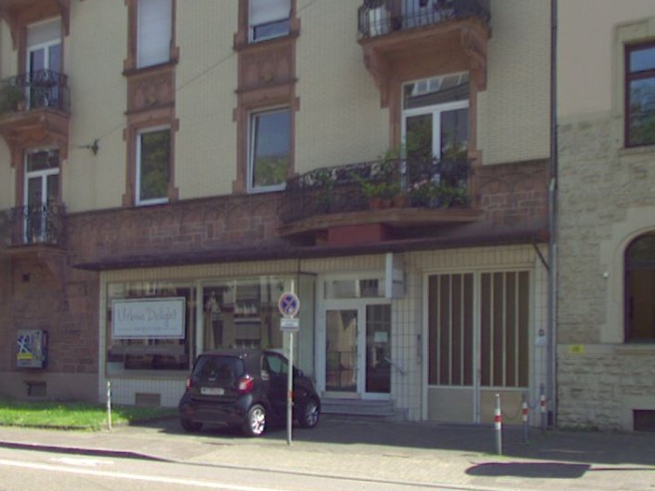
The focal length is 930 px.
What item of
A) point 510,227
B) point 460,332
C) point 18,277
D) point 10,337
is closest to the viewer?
point 10,337

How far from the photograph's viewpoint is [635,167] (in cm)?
1824

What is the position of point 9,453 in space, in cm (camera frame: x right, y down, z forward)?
(-421, 267, 1172)

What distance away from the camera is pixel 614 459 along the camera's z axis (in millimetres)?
13326

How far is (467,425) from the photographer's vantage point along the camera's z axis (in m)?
17.1

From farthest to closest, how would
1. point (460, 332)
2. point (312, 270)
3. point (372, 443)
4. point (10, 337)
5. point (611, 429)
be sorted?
1. point (312, 270)
2. point (460, 332)
3. point (611, 429)
4. point (372, 443)
5. point (10, 337)

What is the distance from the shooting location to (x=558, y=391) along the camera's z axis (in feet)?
60.2

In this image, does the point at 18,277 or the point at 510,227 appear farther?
the point at 18,277

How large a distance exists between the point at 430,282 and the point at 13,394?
11236mm

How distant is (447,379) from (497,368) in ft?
3.39

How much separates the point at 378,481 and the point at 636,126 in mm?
10146

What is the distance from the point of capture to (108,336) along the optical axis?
23.7 meters

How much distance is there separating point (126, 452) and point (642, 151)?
35.7ft

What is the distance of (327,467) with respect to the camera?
12.5 m

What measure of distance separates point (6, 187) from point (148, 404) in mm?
10287

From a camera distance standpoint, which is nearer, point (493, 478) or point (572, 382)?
point (493, 478)

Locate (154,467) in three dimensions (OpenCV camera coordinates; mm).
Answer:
(-2094, 2632, 11034)

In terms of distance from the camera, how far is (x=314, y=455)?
13.6 metres

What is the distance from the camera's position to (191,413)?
17.1 meters

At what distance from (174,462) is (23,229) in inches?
620

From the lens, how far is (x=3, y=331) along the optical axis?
10571mm

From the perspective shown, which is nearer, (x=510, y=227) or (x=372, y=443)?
(x=372, y=443)

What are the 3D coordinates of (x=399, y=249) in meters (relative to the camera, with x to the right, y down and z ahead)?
(1.44, 0.11, 19.89)
